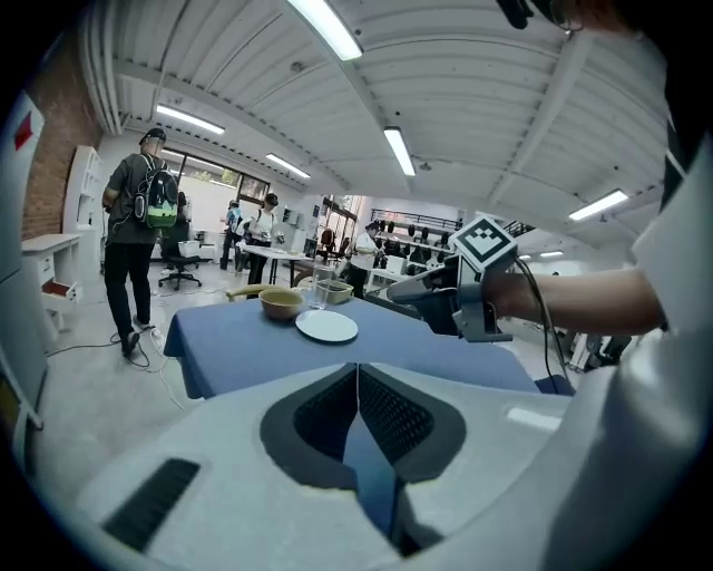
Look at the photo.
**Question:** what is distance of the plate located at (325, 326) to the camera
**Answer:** Approximately 40 centimetres.

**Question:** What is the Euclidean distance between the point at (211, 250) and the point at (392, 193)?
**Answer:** Approximately 495 centimetres.

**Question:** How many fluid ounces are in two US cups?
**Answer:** 16 fluid ounces

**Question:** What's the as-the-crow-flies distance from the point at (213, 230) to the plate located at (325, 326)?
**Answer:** Approximately 503 centimetres.

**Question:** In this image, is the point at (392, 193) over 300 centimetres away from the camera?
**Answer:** Yes.

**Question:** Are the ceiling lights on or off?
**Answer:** The ceiling lights are on.

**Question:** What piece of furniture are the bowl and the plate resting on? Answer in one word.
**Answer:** Table

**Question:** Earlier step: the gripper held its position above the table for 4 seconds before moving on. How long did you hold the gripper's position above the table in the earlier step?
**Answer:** You held it there for 4 seconds.

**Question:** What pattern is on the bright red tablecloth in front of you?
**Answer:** The tablecloth in front of you is not red; it is plain blue.

